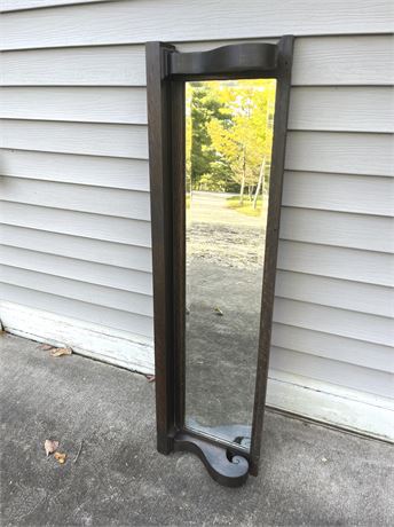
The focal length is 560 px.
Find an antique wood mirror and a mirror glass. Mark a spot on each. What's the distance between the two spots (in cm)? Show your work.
Antique wood mirror: pixel (215, 242), depth ≈ 152.7 cm
Mirror glass: pixel (226, 251), depth ≈ 153.3 cm
Offset across the image ≈ 3.7 cm
Depth offset = 153.3 - 152.7 = 0.6 cm
Distance = √(offset across the image² + depth offset²) = √(3.7² + 0.6²) = 3.7 cm
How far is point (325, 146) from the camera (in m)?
1.504
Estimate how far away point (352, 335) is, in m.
1.694
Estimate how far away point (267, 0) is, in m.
1.422
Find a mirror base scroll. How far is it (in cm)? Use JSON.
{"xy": [215, 459], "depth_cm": 162.8}
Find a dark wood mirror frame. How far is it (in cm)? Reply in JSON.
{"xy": [173, 235], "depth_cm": 152.5}
